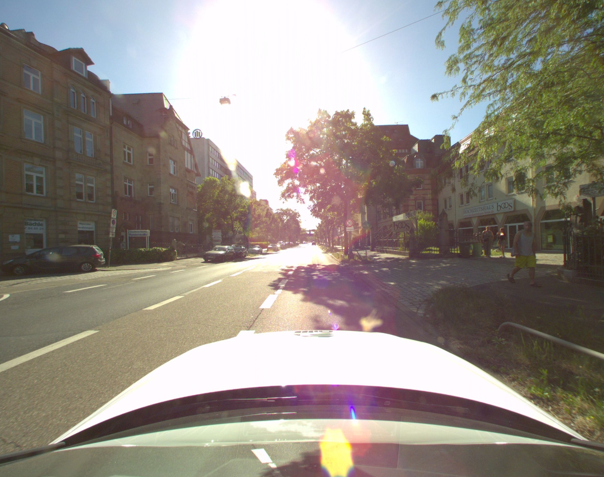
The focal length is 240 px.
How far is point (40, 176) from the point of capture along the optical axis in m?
18.7

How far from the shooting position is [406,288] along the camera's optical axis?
23.4ft

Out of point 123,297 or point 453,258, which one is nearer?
point 123,297

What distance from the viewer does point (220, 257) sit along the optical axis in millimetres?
22499

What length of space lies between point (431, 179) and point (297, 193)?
1731cm

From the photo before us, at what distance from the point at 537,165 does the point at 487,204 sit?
72.4 feet

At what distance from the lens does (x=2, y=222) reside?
16625 mm

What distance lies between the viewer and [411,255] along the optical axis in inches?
649

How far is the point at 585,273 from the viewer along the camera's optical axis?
19.7ft

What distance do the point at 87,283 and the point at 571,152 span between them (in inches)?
724

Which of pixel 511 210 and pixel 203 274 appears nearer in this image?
pixel 203 274

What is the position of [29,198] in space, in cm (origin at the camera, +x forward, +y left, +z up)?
(1788, 1948, 279)

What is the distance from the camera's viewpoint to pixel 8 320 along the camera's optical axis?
5682 mm

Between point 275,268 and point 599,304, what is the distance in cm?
1257

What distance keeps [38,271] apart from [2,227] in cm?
623

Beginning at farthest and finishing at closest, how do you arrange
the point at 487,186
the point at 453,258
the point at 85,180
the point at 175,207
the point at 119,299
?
the point at 175,207
the point at 487,186
the point at 85,180
the point at 453,258
the point at 119,299

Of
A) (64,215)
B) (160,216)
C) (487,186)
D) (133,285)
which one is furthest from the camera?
(160,216)

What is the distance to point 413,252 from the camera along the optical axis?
1603 cm

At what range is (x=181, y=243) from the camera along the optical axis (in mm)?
31469

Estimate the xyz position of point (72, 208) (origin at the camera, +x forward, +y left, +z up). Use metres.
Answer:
(20.22, 18.66, 2.38)

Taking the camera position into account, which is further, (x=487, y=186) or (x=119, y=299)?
(x=487, y=186)

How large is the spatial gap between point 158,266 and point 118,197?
10.3 meters

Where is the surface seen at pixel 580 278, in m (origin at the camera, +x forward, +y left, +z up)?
(5.92, -7.23, -1.03)
